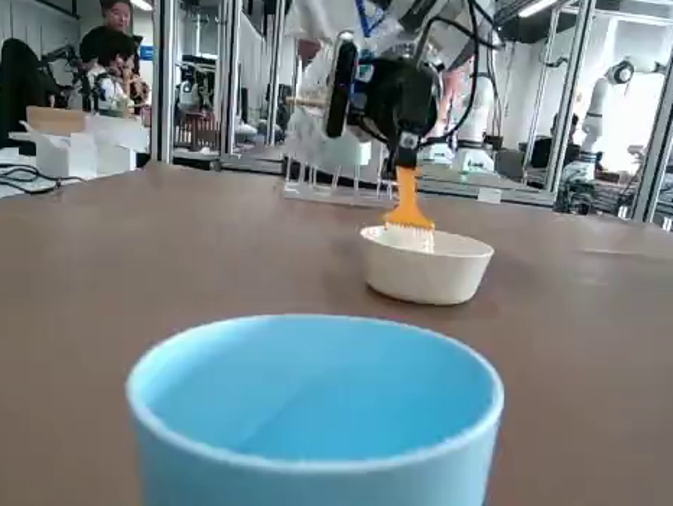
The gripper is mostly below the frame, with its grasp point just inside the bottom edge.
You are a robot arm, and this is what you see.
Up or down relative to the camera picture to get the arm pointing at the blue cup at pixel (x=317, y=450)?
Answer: up
